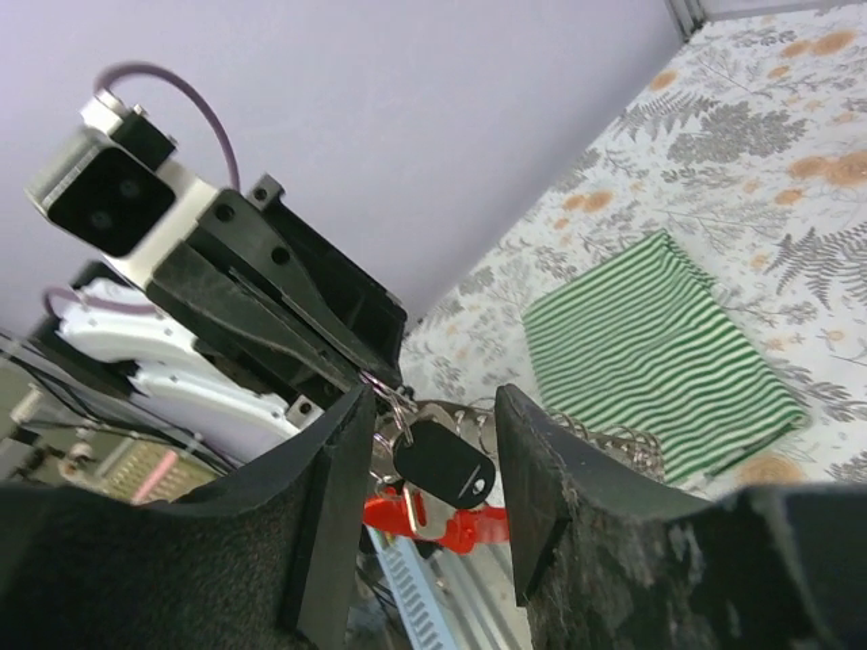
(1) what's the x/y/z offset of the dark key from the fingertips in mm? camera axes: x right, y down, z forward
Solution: [2, 25, 24]
